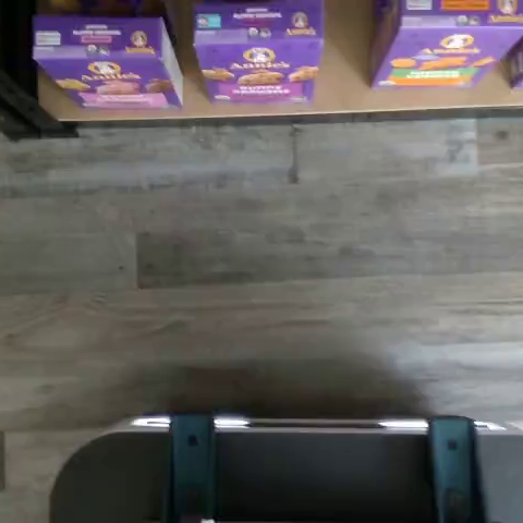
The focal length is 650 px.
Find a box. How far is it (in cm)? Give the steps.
Position in the image: (258, 48)
Endpoints: (196, 51), (321, 51)
Size in pixels = 321 - 196 = 125 px
Real size ≈ 13.8 cm
Distance = focal length × real size / size in pixels = 650 × 13.8 / 125 = 71.8 cm
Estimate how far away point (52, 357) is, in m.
0.954
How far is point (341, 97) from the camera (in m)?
0.901
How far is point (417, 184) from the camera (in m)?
0.958
